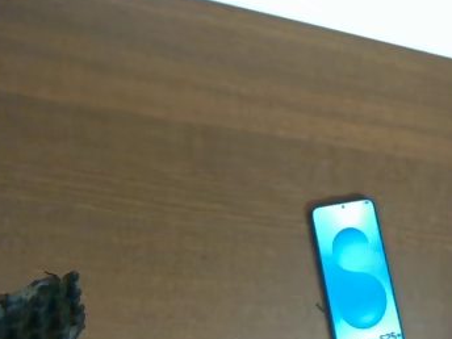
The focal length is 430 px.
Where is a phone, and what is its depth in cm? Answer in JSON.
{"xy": [365, 323], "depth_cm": 43.5}
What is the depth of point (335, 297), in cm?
43.4
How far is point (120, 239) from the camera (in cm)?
39.8
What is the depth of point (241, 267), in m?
0.42
